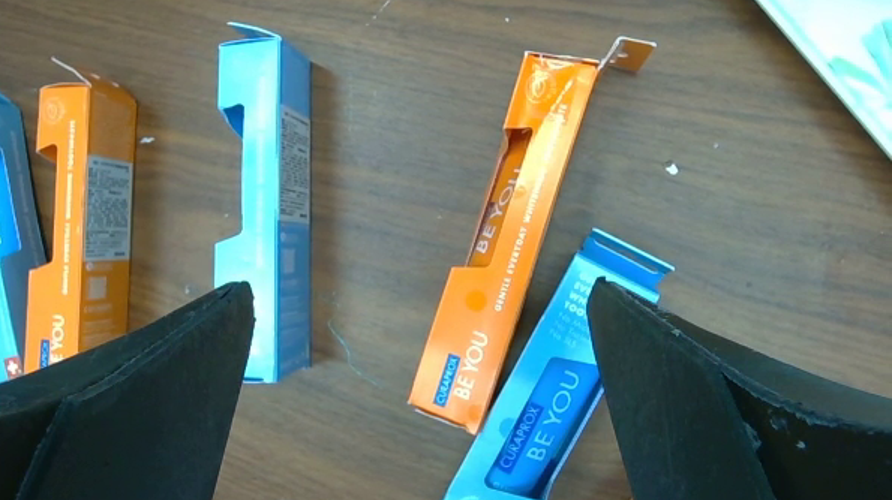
the orange carton at [477, 315] less than 23 cm from the end effector fingertips
(1) No (2) Yes
(2) Yes
The light blue carton at [264, 75] — how far ahead of the fingertips along the approach axis?
(1) 6 cm (2) 14 cm (3) 22 cm (4) 10 cm
(2) 14 cm
How far left or right of the fingertips is the light blue carton at [264, 75]?
(1) 7 cm to the right (2) 7 cm to the left
(2) 7 cm to the left
